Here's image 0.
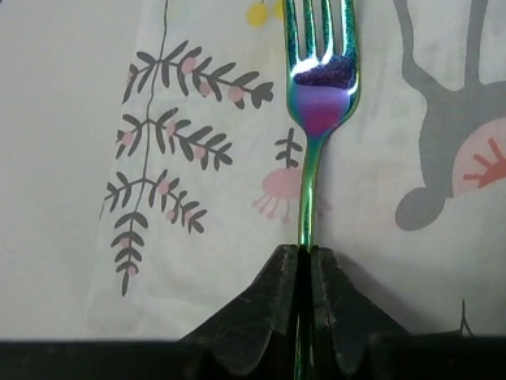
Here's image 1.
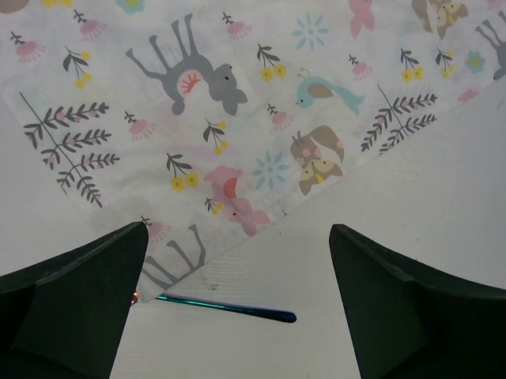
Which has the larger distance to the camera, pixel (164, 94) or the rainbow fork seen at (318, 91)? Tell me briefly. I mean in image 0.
The more distant is pixel (164, 94).
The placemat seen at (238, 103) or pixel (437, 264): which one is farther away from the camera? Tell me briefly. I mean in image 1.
Pixel (437, 264) is deeper.
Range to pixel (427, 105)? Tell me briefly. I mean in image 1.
It's roughly 0.344 meters from the lens.
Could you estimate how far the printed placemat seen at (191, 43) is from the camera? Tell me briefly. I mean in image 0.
It's roughly 0.194 meters from the lens.
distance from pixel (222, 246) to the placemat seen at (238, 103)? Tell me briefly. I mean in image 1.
roughly 0.142 meters
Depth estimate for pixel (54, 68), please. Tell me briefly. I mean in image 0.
About 0.246 meters from the camera.
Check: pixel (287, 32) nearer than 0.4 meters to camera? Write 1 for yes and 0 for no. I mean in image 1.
1
